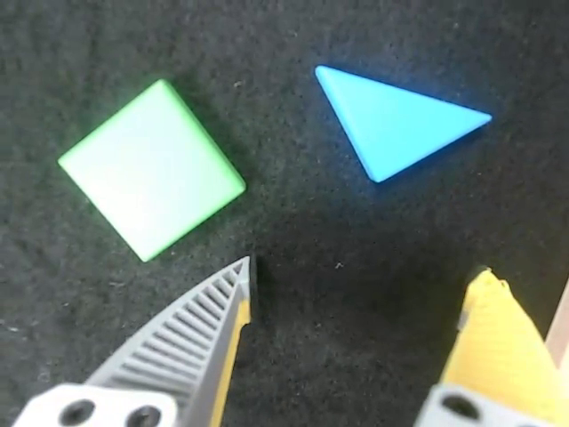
sensor-to-point at (310, 137) distance (cm) ... 11
camera range to the green square at (150, 169) (cm) ... 11
the point at (304, 402) depth value (cm) ... 13
